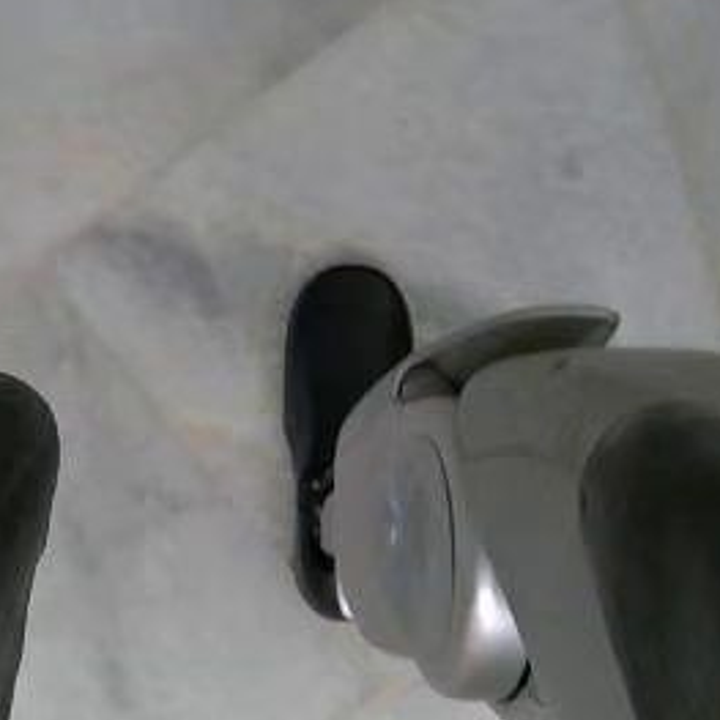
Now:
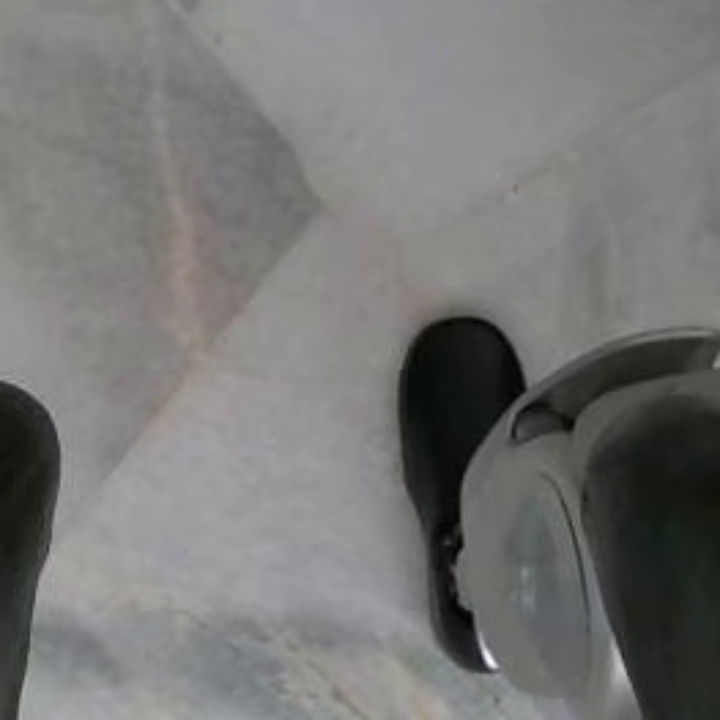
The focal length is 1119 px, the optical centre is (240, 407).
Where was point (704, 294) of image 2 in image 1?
out of view
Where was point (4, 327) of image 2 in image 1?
out of view
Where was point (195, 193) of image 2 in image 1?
out of view
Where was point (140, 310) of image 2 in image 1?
out of view
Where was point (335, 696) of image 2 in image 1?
hidden
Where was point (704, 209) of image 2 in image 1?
out of view
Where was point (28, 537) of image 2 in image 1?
on the gripper
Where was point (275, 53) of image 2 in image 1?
out of view
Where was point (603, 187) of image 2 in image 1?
out of view
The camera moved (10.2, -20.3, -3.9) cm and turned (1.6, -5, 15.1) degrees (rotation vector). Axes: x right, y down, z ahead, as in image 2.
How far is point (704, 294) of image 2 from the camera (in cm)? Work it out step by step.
In image 1: out of view, so can't triangulate
Depth by eye ≈ 61.0 cm
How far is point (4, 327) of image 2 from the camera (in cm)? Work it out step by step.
In image 1: out of view, so can't triangulate
Depth by eye ≈ 65.7 cm
